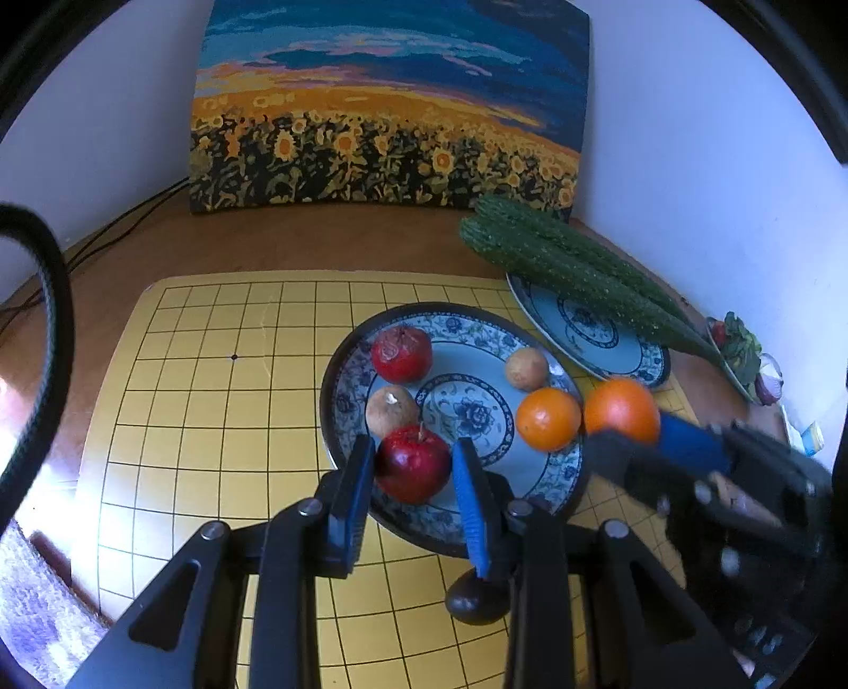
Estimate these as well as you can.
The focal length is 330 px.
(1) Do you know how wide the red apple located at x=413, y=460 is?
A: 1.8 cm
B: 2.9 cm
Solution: B
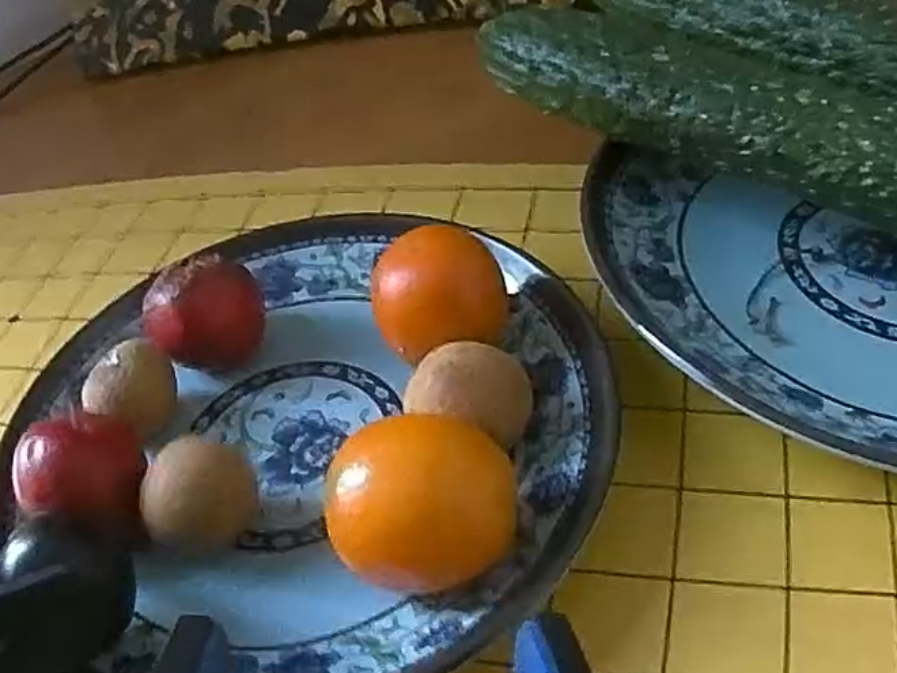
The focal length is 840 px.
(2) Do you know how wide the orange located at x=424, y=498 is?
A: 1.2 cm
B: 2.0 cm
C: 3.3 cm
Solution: C
